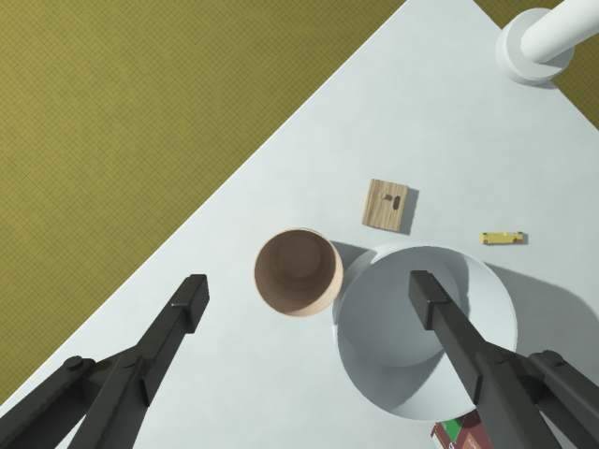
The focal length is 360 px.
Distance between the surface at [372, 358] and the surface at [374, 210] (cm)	20.0 centimetres
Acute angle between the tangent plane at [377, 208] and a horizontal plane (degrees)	0°
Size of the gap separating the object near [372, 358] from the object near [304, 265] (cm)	1.0 centimetres
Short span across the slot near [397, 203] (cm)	0.9 centimetres
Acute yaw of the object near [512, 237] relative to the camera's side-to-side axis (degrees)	2°
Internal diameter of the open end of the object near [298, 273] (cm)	8.5 centimetres
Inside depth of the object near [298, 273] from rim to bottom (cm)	13.0 centimetres
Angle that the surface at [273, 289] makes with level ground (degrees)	86°
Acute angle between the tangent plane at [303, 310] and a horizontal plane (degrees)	89°
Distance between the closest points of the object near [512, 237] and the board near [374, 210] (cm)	10.8 centimetres
